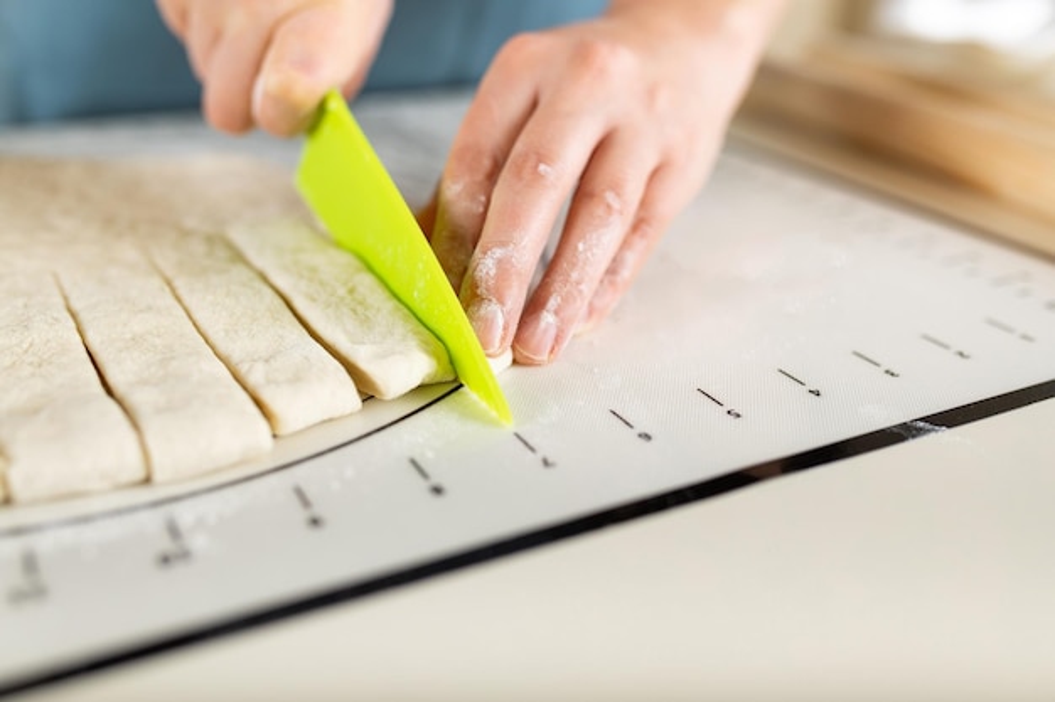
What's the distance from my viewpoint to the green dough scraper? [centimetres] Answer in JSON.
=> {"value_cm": 41}
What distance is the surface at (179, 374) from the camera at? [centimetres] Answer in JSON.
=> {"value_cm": 36}
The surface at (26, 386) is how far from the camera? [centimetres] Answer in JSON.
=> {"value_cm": 35}
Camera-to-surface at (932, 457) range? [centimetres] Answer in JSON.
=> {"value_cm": 37}
